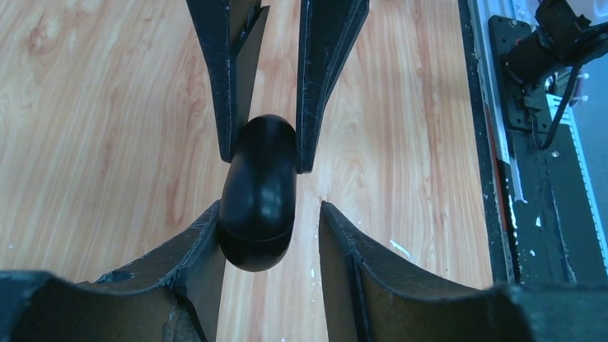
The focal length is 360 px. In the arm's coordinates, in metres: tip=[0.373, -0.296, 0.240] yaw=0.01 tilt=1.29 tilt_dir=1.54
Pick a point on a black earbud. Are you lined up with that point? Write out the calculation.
Black earbud: pixel (257, 201)
Spot straight below the gripper: (274, 209)
Offset right in the picture ≈ -0.010 m
Offset up in the picture ≈ -0.009 m, after correcting for the viewing angle (in raw pixels, the point is above the landing spot)
Picture right, in the arm's axes = (cos(yaw), sin(yaw)) = (cos(0.01), sin(0.01)) = (1.000, 0.010)
Picture up, in the arm's axes = (-sin(yaw), cos(yaw)) = (-0.010, 1.000)
Move = offset right * picture right + offset up * picture up = -0.010 * (1.000, 0.010) + (-0.009) * (-0.010, 1.000) = (-0.010, -0.009) m
Target = tip + move = (0.373, -0.296) + (-0.010, -0.009) = (0.363, -0.305) m
Distance to move = sqrt((-0.010)^2 + (-0.009)^2) = 0.013 m
Lined up (within 0.02 m)? 0.013 < 0.02, so yes
